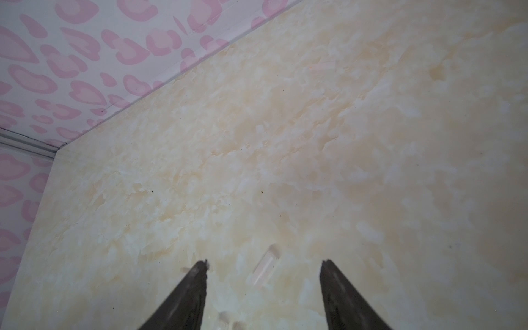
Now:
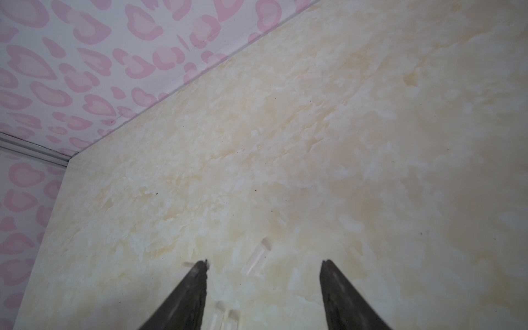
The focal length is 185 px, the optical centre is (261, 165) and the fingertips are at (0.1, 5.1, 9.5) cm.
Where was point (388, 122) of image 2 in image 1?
[412, 121]
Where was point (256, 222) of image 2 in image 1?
[263, 226]
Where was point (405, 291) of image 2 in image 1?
[431, 309]
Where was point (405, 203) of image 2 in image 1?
[432, 212]
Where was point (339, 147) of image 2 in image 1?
[356, 147]
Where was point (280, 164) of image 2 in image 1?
[289, 164]
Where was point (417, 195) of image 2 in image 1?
[445, 203]
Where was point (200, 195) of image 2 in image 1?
[200, 194]
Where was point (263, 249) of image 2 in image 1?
[271, 257]
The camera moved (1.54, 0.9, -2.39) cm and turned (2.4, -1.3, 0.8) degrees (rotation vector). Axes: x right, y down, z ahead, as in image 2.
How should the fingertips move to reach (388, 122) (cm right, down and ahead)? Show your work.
Match in image 1: (412, 121)
Lens distortion: small
Without the rotation = (412, 121) rotated by (-2.4, 1.3, -0.8) degrees = (417, 126)
Parallax in x = 417 - 388 = 29 px
Pixels from centre = 417 - 261 = 156 px
Depth = (focal length * move right - pixels from centre * move ahead) / parallax = (185 * 1.54 - 156 * (-2.39)) / 29 = (284.9 - (-372.84)) / 29 = 657.74 / 29 = 22.7 cm
Right of the camera: about 15.7 cm
Down from the camera: about -5.0 cm
From the fingertips = (right, down, depth) - fingertips = (15.7, -5.0, 22.7) - (0.1, 5.1, 9.5) = (15.6, -10.1, 13.2) cm
Would the fingertips close on that exact spot? no
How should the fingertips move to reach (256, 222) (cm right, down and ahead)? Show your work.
Match in image 1: (263, 226)
Lens distortion: small
Without the rotation = (263, 226) rotated by (-2.4, 1.3, -0.8) degrees = (268, 235)
Parallax in y = 235 - 222 = 13 px
Pixels from centre = 235 - 165 = 70 px
Depth = (focal length * move down - pixels from centre * move ahead) / parallax = (185 * 0.9 - 70 * (-2.39)) / 13 = (166.5 - (-167.3)) / 13 = 333.8 / 13 = 25.7 cm
Right of the camera: about -0.7 cm
Down from the camera: about 7.3 cm
From the fingertips = (right, down, depth) - fingertips = (-0.7, 7.3, 25.7) - (0.1, 5.1, 9.5) = (-0.8, 2.2, 16.2) cm
Would the fingertips close on that exact spot? no
